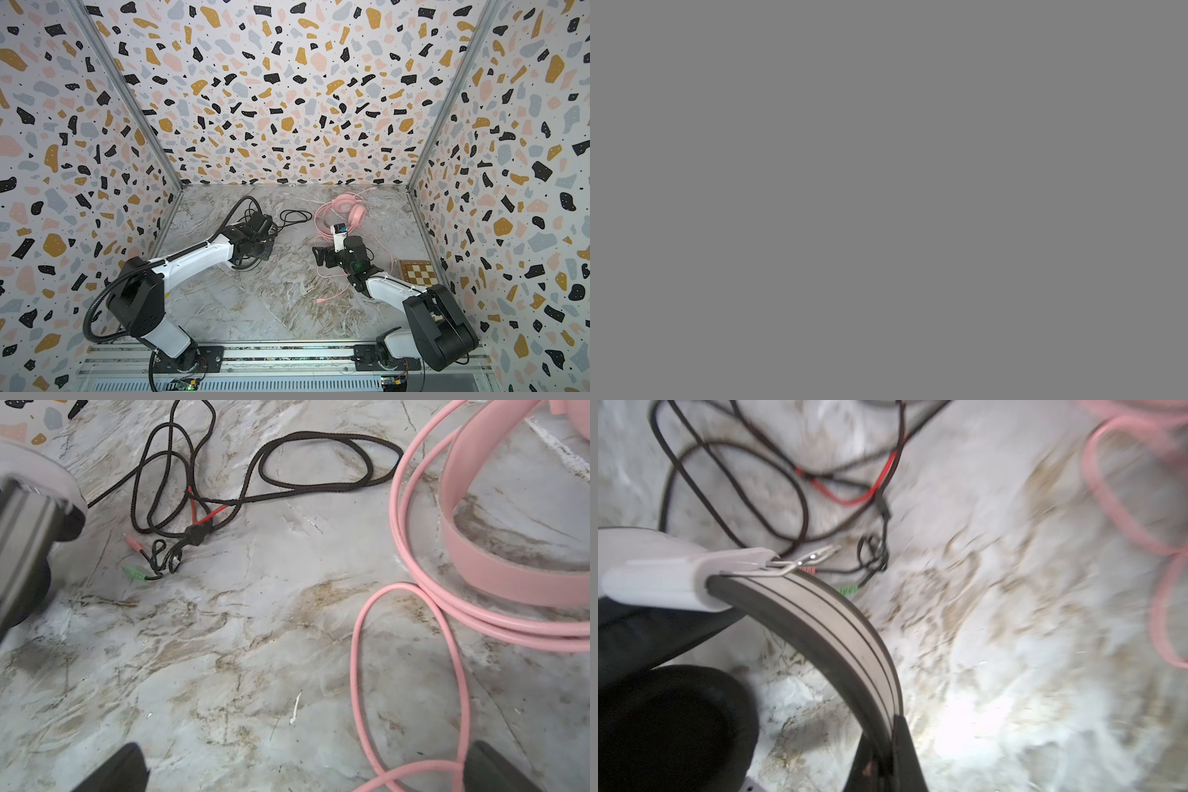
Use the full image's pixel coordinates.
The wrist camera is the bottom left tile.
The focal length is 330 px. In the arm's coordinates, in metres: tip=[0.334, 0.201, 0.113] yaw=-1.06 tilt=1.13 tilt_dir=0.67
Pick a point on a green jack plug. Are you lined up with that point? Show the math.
Green jack plug: at (134, 572)
Spot straight below the gripper: (362, 790)
Gap right in the picture ≈ -0.198 m
Gap up in the picture ≈ 0.173 m
Picture right, in the arm's axes = (cos(yaw), sin(yaw)) = (cos(-1.06), sin(-1.06)) = (0.489, -0.872)
Picture up, in the arm's axes = (-sin(yaw), cos(yaw)) = (0.872, 0.489)
Move = gap right × picture right + gap up × picture up = -0.198 × (0.489, -0.872) + 0.173 × (0.872, 0.489) = (0.054, 0.257) m
Target = tip + move = (0.334, 0.201) + (0.054, 0.257) = (0.388, 0.458) m
Length of the move = √(0.054² + 0.257²) = 0.263 m
Lined up (within 0.02 m)? 0.263 ≥ 0.02, so no
